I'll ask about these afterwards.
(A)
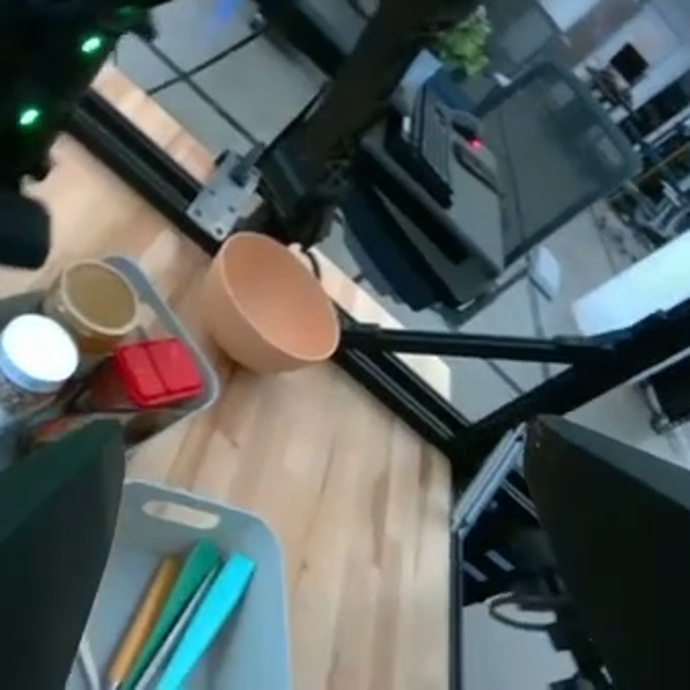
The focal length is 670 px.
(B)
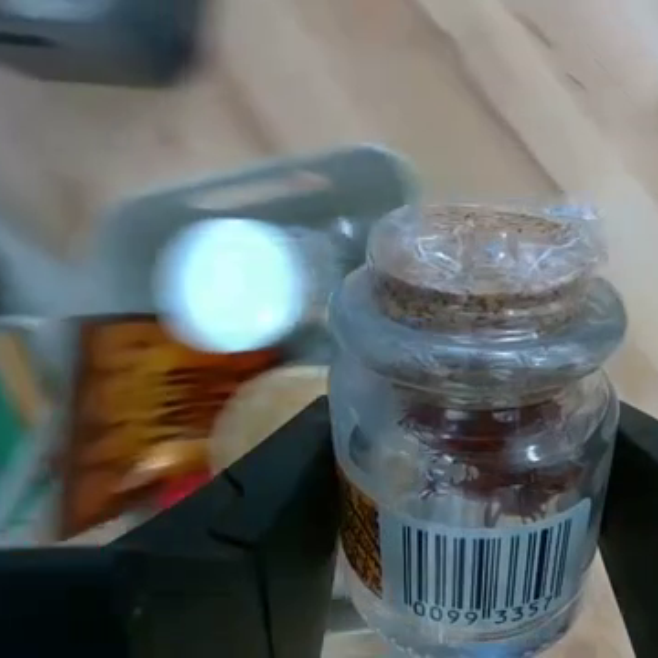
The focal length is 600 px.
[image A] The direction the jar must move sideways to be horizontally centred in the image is right.
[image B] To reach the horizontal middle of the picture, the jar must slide left.
